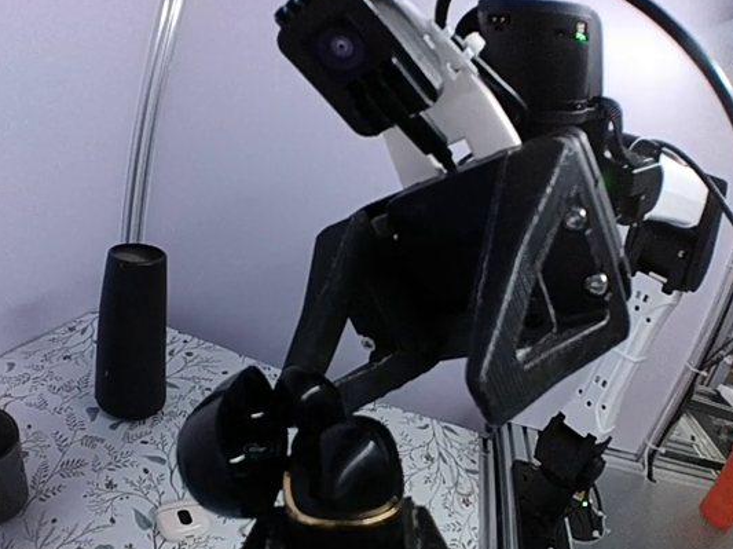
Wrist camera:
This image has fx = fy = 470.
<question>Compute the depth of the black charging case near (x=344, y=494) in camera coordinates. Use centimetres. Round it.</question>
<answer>about 7 centimeters</answer>
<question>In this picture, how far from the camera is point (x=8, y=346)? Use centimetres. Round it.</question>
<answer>about 56 centimeters</answer>
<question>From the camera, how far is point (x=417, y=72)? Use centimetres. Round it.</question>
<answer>about 13 centimeters</answer>
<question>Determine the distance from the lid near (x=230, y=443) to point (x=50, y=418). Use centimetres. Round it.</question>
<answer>about 55 centimeters</answer>
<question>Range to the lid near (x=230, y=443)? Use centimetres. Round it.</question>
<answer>about 9 centimeters</answer>
